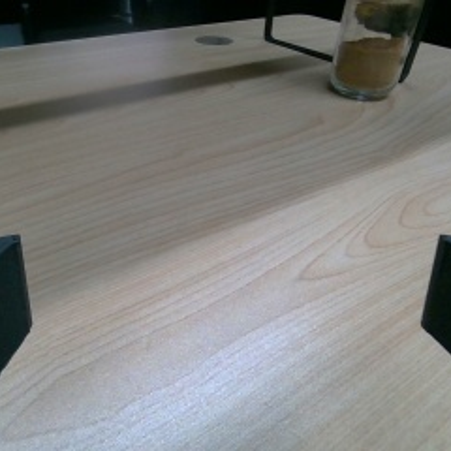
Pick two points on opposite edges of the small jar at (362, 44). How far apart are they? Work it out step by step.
Actual size ≈ 8.3 cm
Opposite edges: (336, 39), (412, 54)
Apparent size = √((412 - 336)² + (54 - 39)²) = 77 px
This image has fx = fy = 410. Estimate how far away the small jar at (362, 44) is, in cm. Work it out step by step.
Depth = focal length × actual size / apparent size = 410 × 8.3 / 77 = 44.2 cm
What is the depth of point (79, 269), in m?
0.222
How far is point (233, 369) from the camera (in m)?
0.173
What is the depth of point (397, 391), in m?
0.166
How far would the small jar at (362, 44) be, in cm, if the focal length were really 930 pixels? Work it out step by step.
Depth = focal length × actual size / apparent size = 930 × 8.3 / 77 = 100.2 cm
